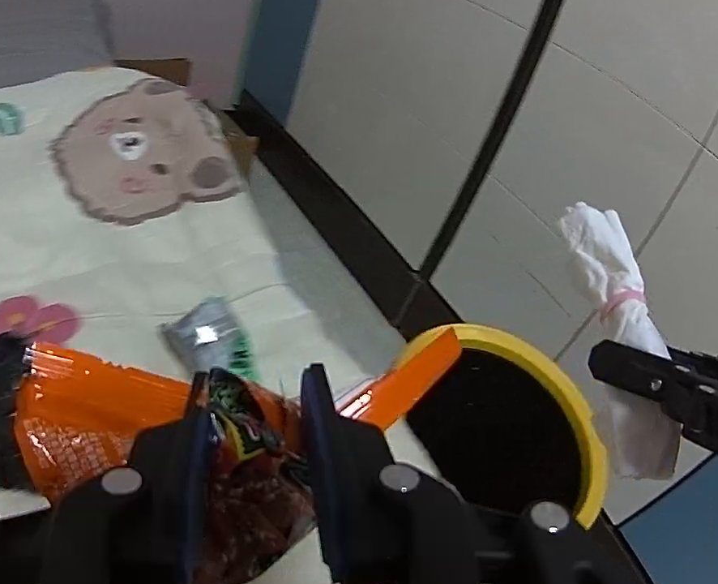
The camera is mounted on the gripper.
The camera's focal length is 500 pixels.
What depth does the camera see the spot at pixel <338, 357> at? 40.0 cm
Compute the norm of the vector from the spot at pixel <289, 495> to the spot at pixel <52, 48>. 104.4 cm
how far the spot at pixel <410, 135> from the spot at pixel <338, 357> 90.2 cm
camera distance: the spot at pixel <410, 135> less than the spot at pixel <52, 48>? (Y/N) N
Under 30 cm from the camera, the spot at pixel <531, 358>? (Y/N) N
